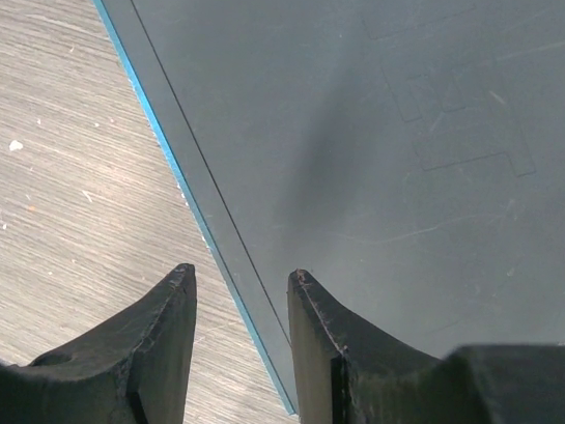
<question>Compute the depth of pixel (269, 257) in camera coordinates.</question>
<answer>25.2cm</answer>
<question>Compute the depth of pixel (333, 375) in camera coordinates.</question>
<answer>6.6cm</answer>
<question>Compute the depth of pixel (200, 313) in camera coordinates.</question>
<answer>31.3cm</answer>
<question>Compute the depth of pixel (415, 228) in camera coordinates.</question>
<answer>23.7cm</answer>
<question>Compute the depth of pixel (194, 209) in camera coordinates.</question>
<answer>25.4cm</answer>
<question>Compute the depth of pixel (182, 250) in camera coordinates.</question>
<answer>30.6cm</answer>
